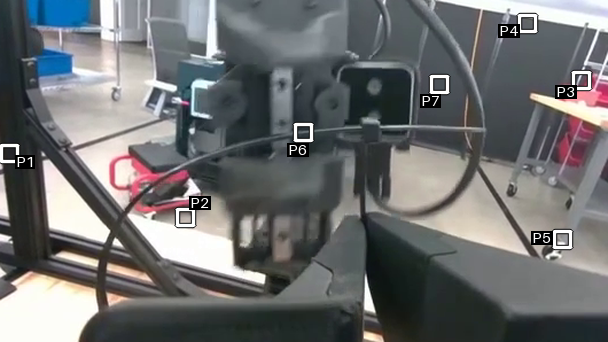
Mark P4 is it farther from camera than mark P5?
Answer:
Yep
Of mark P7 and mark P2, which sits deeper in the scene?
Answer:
Mark P7
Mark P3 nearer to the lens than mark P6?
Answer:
Nope
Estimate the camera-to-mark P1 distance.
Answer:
About 0.48 m
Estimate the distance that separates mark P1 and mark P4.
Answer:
About 4.43 m
